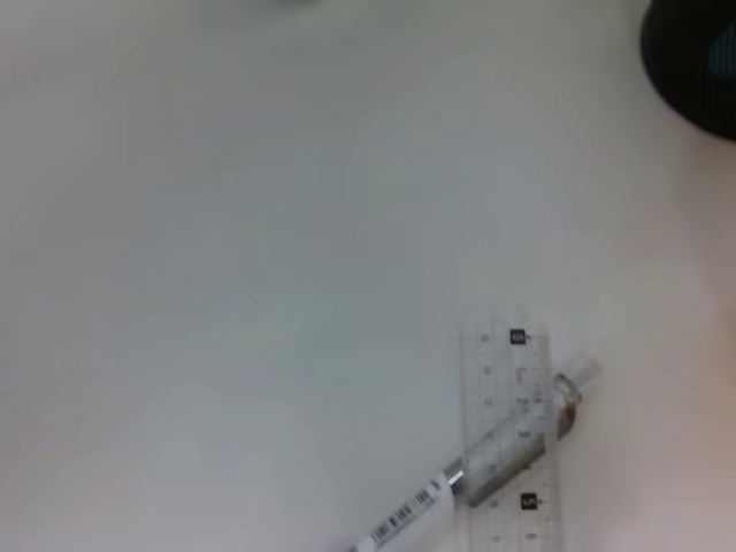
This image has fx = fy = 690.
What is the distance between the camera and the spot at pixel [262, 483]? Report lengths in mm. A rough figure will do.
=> Approximately 220 millimetres.
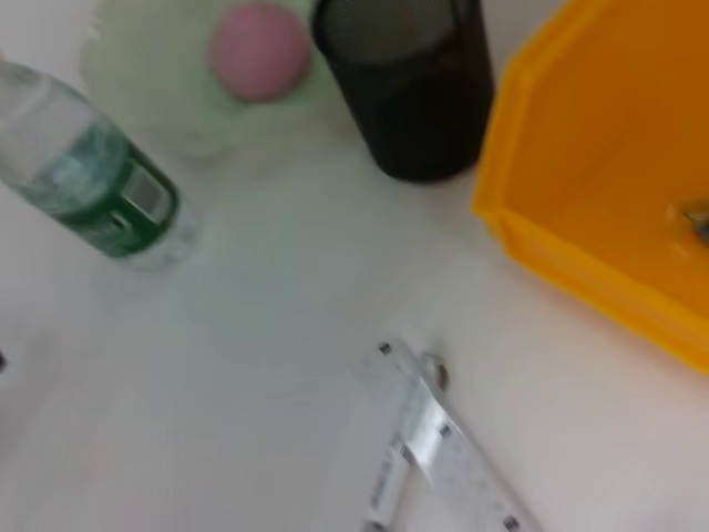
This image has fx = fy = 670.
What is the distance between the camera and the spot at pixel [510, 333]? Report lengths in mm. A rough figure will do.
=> Approximately 331 millimetres.
